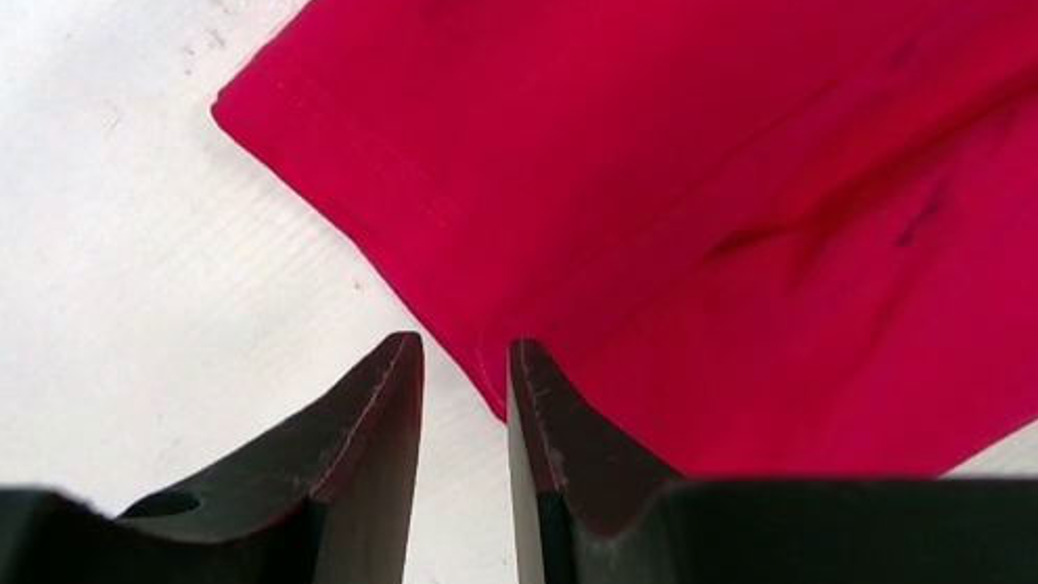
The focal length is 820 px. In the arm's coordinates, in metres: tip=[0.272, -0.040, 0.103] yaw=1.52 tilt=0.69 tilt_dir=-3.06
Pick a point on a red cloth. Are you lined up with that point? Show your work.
Red cloth: pixel (746, 84)
Where the gripper would land if lowered vertically: (509, 260)
Offset right in the picture ≈ 0.063 m
Offset up in the picture ≈ 0.049 m
Picture right, in the arm's axes = (cos(yaw), sin(yaw)) = (cos(1.52), sin(1.52)) = (0.051, 0.999)
Picture up, in the arm's axes = (-sin(yaw), cos(yaw)) = (-0.999, 0.051)
Move = offset right · picture right + offset up · picture up = 0.063 · (0.051, 0.999) + 0.049 · (-0.999, 0.051) = (-0.046, 0.065) m
Goal = tip + move = (0.272, -0.040) + (-0.046, 0.065) = (0.226, 0.025) m
Distance to move = √((-0.046)² + 0.065²) = 0.080 m
Lined up (within 0.02 m)? 0.080 ≥ 0.02, so no
